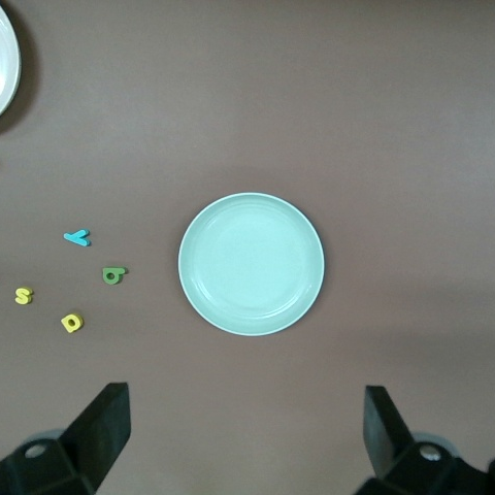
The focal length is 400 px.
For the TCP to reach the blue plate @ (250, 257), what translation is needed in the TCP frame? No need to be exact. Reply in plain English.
1 inch left, 0 inches up and 16 inches forward in the hand's frame.
